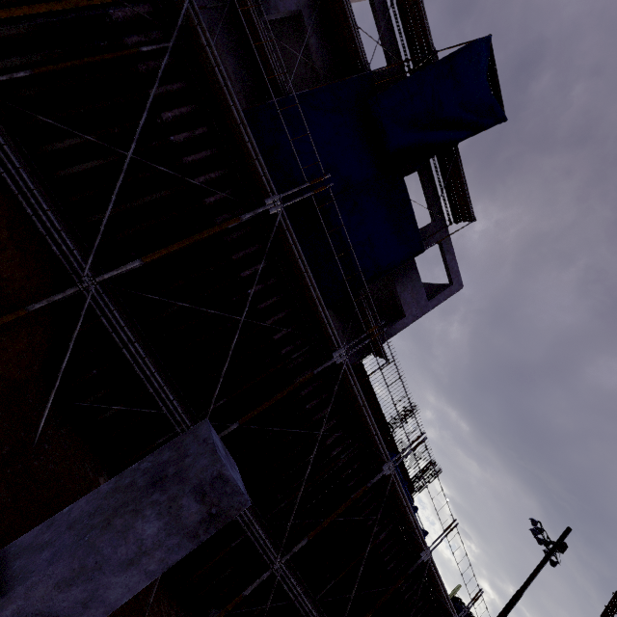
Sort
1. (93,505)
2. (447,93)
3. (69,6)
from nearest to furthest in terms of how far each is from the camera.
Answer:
(93,505), (69,6), (447,93)

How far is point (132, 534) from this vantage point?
222cm

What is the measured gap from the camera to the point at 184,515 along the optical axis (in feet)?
7.76

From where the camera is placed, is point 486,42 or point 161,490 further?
point 486,42

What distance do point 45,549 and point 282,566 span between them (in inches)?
300

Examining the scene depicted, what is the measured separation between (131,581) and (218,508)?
73 centimetres

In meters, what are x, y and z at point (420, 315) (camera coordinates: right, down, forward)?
(6.48, 0.42, 17.81)

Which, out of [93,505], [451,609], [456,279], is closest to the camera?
[93,505]

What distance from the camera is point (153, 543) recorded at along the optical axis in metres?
2.29

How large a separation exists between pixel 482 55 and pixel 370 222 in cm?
1020

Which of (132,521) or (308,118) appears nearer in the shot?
(132,521)

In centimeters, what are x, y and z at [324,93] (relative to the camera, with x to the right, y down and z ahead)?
(62, -836, 1198)

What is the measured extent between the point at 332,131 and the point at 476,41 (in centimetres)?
923

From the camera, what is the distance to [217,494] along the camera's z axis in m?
2.46

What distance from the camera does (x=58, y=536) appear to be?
2262 millimetres

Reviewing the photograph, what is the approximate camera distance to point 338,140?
1246 cm

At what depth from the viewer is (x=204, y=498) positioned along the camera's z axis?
2418 mm

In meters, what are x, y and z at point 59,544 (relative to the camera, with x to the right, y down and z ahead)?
(-1.76, 1.67, 2.18)

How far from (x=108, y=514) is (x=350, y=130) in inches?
550

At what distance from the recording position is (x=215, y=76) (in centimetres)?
650

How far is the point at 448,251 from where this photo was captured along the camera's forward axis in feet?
59.6

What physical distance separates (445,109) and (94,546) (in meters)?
18.0

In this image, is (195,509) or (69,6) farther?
(69,6)
